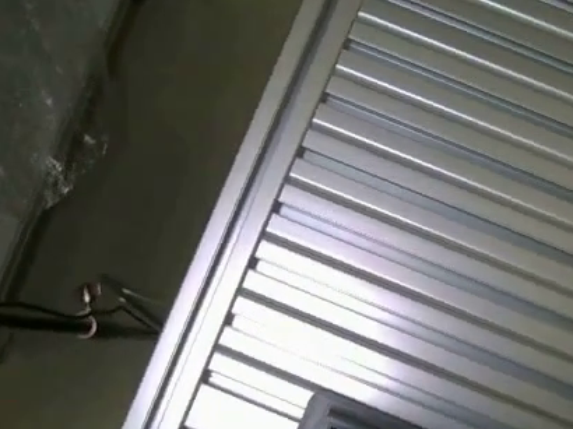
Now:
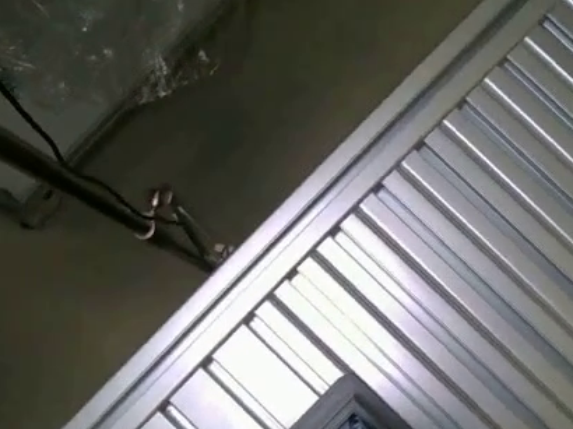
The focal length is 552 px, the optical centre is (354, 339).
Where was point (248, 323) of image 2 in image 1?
[206, 380]
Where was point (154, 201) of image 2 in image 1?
[86, 298]
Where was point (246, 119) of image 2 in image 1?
[154, 182]
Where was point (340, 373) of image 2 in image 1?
[311, 394]
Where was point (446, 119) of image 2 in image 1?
[315, 117]
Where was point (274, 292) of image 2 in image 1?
[219, 342]
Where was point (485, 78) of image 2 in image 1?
[337, 65]
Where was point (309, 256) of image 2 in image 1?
[238, 295]
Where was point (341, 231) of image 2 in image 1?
[260, 260]
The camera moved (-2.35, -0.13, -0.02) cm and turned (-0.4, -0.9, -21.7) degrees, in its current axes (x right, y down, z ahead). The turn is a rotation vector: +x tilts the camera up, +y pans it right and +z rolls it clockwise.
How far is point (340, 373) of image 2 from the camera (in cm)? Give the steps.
Same point in image 1: (311, 394)
Lens distortion: small
With the camera's turn undone = (311, 394) rotated by (0.4, 0.9, 21.7) degrees = (303, 372)
Shift in x = 303 − 340 = -37 px
Pixels from centre = 303 − 354 = -51 px
Depth = (focal length × move right − pixels from centre × move ahead) ÷ shift = (552 × (-2.35) − (-51) × (-0.02)) ÷ (-37) = (-1297.2 − 1.02) ÷ (-37) = -1298.22 ÷ (-37) = 35.1 cm
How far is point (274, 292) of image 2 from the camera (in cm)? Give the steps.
Same point in image 1: (219, 342)
Lens distortion: small
With the camera's turn undone = (219, 342) rotated by (0.4, 0.9, 21.7) degrees = (237, 290)
Shift in x = 237 − 274 = -37 px
Pixels from centre = 237 − 354 = -117 px
Depth = (focal length × move right − pixels from centre × move ahead) ÷ shift = (552 × (-2.35) − (-117) × (-0.02)) ÷ (-37) = (-1297.2 − 2.34) ÷ (-37) = -1299.54 ÷ (-37) = 35.1 cm
